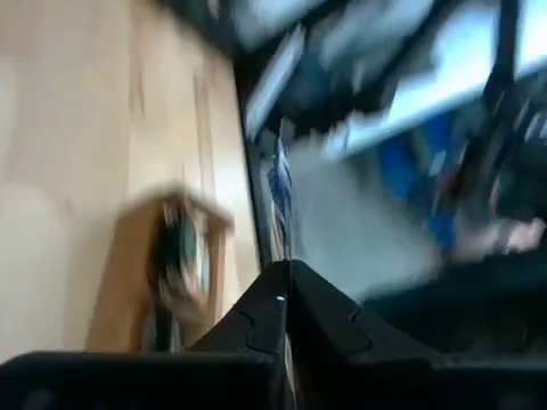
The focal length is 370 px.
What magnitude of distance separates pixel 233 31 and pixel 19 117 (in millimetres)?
376

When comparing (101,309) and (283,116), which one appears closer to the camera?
(101,309)

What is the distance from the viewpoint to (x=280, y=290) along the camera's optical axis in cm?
8.1

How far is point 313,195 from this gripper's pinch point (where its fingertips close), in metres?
2.58

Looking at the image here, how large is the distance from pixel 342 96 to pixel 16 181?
62.3 centimetres

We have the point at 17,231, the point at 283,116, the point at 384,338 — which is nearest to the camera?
the point at 384,338

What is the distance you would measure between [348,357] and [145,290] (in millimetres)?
203

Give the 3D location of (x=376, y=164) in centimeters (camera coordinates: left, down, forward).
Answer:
(-96.9, -38.1, 356.4)

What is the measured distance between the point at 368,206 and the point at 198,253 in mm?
3529

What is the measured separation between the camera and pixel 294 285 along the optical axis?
0.09m

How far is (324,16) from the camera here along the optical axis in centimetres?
51.7

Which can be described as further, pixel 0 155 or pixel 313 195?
pixel 313 195

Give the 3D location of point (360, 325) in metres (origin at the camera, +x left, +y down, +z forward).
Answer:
(-0.015, 0.021, 0.066)

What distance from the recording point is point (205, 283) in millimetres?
283

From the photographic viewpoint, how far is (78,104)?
30.0 centimetres

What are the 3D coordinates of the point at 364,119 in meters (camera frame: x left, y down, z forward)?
(-0.176, -0.168, 0.735)

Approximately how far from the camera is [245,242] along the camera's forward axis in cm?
44.2

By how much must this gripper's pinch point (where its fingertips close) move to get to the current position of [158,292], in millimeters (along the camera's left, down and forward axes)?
(78, 37, 127)

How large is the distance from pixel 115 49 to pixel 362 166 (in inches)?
134.34

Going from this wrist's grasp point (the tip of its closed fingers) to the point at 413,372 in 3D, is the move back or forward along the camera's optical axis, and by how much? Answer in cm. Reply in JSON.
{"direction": "back", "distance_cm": 7.1}

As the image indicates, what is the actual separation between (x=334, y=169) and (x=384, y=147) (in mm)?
614

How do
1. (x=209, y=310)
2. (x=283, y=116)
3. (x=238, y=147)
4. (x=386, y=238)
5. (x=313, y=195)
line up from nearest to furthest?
(x=209, y=310)
(x=238, y=147)
(x=283, y=116)
(x=313, y=195)
(x=386, y=238)

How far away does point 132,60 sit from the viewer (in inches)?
14.95

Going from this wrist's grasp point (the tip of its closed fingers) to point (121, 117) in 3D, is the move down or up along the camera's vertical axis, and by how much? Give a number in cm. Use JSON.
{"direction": "up", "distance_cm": 10.2}

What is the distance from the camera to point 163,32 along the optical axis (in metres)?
0.45

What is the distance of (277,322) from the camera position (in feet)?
0.22
